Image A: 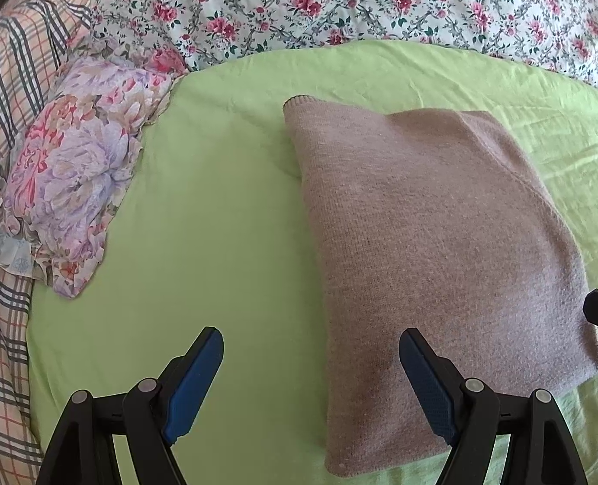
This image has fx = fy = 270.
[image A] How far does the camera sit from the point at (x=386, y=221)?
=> 0.155 meters
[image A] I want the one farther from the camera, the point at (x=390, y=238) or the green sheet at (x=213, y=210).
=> the green sheet at (x=213, y=210)
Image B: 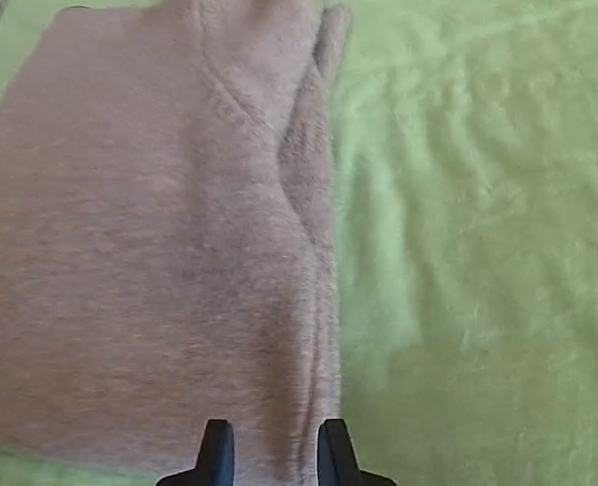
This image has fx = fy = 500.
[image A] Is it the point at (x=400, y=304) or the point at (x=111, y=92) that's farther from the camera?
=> the point at (x=111, y=92)
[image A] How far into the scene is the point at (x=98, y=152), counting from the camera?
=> 0.303 meters
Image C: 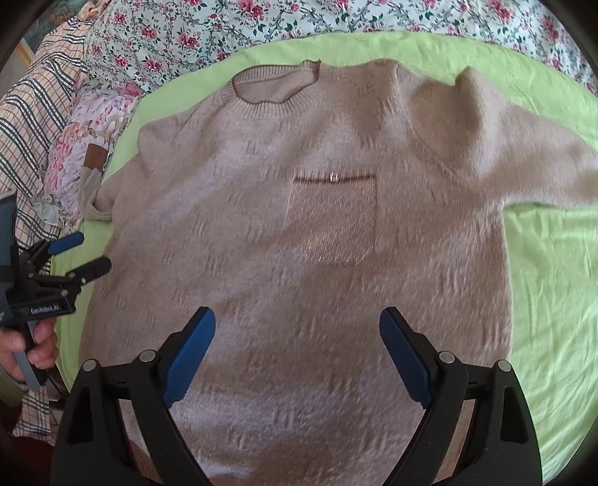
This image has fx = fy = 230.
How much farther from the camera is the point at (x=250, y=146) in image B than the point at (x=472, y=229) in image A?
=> 0.035 meters
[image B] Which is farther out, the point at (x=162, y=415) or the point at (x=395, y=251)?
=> the point at (x=395, y=251)
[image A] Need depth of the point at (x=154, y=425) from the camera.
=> 0.050 meters
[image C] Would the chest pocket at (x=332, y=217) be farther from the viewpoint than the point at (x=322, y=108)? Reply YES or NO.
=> NO
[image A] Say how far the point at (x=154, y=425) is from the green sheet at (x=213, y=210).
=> 0.239 meters
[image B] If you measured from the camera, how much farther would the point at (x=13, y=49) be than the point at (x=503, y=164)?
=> 0.263 meters
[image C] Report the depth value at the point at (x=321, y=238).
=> 0.163 meters
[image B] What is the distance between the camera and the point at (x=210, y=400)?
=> 0.164 meters
